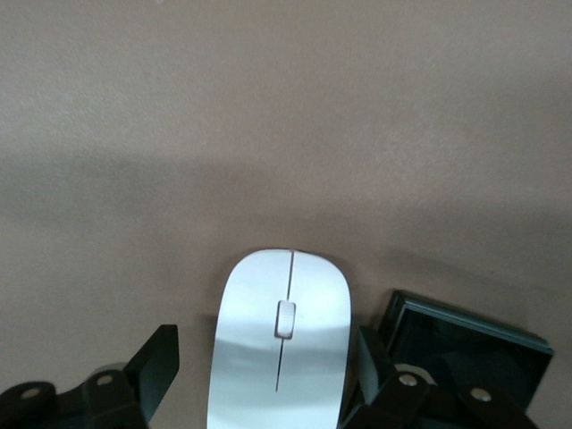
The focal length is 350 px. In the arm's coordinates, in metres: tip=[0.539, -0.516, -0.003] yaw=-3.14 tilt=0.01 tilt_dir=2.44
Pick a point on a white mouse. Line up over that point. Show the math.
White mouse: at (281, 340)
Where the gripper would land: (267, 349)
Gap right in the image ≈ 0.008 m
Gap up in the image ≈ 0.015 m
Image right, in the arm's axes = (cos(yaw), sin(yaw)) = (cos(-3.14), sin(-3.14)) = (-1.000, -0.002)
Image up, in the arm's axes = (-sin(yaw), cos(yaw)) = (0.002, -1.000)
Move = gap right × image right + gap up × image up = 0.008 × (-1.000, -0.002) + 0.015 × (0.002, -1.000) = (-0.008, -0.015) m
New position = tip + move = (0.539, -0.516) + (-0.008, -0.015) = (0.531, -0.531) m
Distance to move = √((-0.008)² + (-0.015)²) = 0.017 m
Lined up before moving (within 0.02 m)? 0.017 < 0.02, so yes
